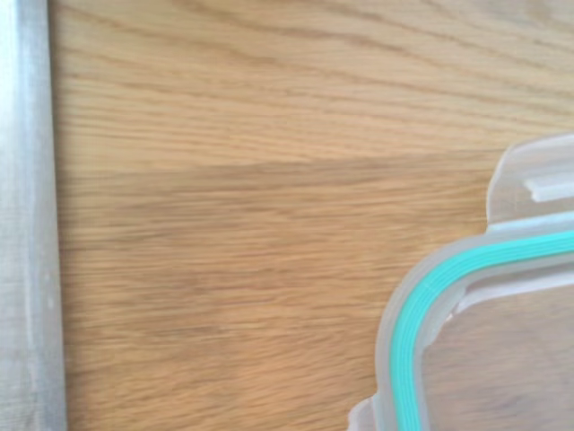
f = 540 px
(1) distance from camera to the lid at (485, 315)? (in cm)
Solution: 16.4 centimeters
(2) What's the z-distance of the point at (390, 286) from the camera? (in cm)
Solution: 16.0 centimeters
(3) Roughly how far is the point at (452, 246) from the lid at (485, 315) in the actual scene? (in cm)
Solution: 2.3 centimeters
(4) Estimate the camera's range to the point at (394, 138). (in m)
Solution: 0.162 meters
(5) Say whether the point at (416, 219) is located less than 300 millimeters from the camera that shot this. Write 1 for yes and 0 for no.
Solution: 1
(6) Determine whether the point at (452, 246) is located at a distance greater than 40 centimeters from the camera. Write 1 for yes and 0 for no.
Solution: 0
